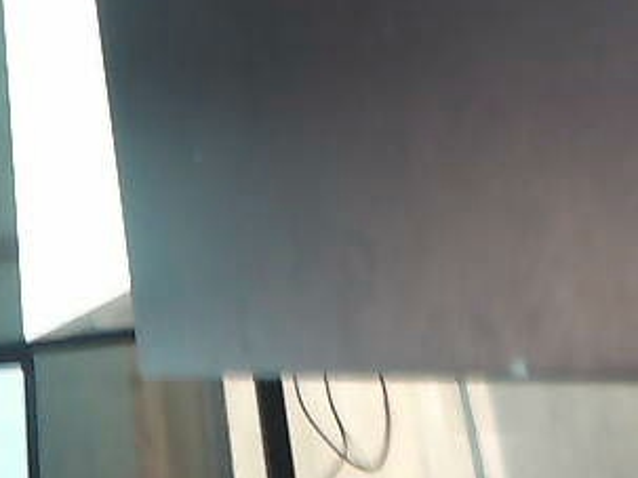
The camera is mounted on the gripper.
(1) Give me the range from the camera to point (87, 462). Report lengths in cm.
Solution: 256.1
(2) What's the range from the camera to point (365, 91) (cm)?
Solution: 12.6
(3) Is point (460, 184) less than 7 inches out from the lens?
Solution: Yes.
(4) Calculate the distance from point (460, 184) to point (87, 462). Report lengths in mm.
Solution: 2596
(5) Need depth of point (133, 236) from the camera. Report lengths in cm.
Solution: 27.2
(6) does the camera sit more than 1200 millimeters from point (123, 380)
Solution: Yes.
